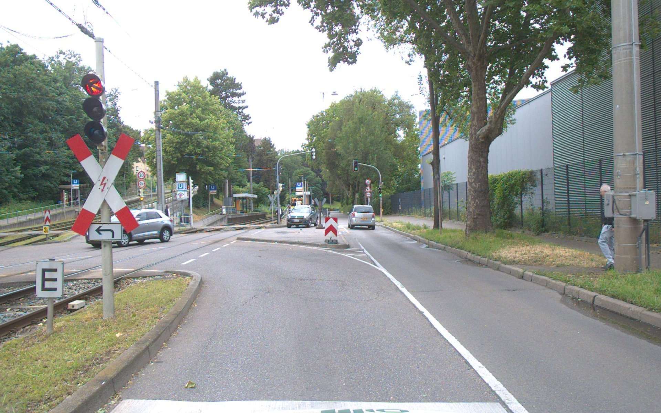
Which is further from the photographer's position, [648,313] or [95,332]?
[648,313]

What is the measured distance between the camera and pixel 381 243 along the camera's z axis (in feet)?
78.9

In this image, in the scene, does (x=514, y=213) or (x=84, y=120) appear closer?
(x=514, y=213)

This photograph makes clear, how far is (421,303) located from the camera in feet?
29.9

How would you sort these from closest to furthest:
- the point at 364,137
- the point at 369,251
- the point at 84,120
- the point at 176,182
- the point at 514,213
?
the point at 369,251
the point at 514,213
the point at 176,182
the point at 364,137
the point at 84,120

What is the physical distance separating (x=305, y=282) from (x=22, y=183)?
63393 millimetres

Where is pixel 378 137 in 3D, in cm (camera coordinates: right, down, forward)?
(518, -759, 6692)

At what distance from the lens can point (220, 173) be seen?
61481mm

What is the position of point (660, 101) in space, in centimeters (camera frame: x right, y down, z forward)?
(1154, -346, 1979)

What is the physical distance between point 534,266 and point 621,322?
430 centimetres

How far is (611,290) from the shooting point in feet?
30.2

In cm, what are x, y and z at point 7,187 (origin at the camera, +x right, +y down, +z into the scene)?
(-3334, -154, 5643)

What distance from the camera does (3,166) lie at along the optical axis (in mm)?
55901

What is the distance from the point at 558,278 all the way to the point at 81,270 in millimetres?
11531

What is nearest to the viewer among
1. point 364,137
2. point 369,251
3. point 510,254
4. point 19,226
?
point 510,254

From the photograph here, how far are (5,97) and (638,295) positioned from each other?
66312 mm

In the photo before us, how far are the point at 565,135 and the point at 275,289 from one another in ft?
72.1

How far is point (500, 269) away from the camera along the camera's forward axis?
14.2 metres

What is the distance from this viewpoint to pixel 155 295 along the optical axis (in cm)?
898

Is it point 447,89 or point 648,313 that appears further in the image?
point 447,89

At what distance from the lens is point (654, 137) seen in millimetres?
20240

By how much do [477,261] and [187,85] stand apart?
49133 mm

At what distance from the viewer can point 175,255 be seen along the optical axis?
18.2 meters
